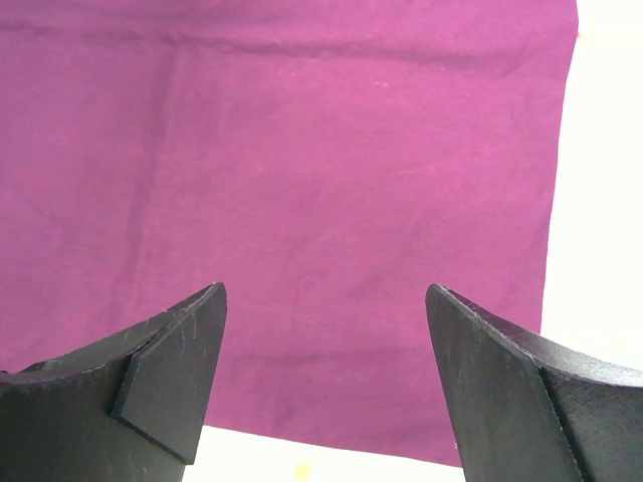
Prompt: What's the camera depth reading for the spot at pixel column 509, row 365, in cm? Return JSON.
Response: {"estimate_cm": 8.2}

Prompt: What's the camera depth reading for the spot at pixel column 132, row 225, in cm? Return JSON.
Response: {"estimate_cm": 30.8}

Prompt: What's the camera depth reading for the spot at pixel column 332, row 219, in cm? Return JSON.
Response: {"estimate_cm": 29.9}

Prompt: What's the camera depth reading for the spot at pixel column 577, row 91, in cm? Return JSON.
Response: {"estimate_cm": 29.6}

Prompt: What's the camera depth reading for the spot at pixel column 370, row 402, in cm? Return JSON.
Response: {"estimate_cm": 28.8}

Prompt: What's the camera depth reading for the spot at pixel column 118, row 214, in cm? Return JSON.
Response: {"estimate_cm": 31.0}

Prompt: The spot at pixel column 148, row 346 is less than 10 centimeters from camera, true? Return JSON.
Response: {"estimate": true}

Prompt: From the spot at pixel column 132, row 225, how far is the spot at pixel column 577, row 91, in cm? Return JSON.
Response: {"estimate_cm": 35.7}

